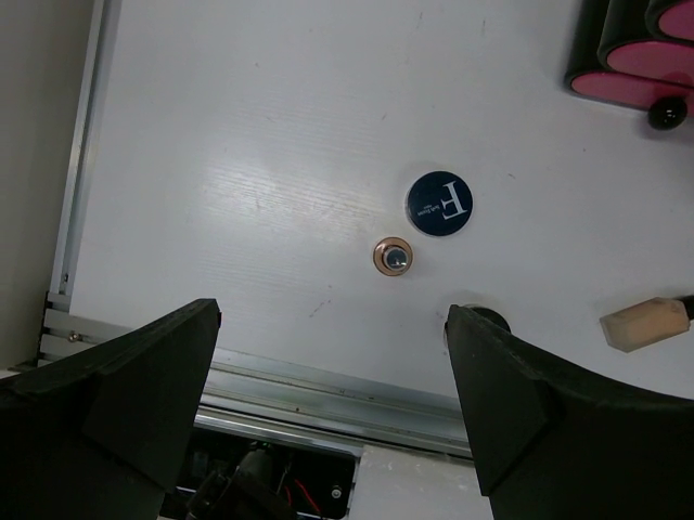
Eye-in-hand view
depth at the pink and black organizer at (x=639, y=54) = 33.7cm.
